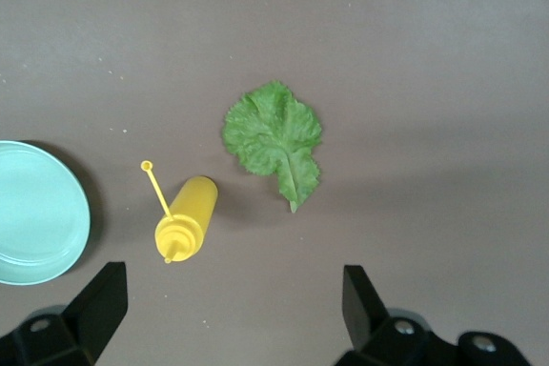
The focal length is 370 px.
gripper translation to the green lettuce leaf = right 26 millimeters; up 32 millimeters; forward 317 millimeters
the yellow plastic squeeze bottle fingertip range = 200 millimeters
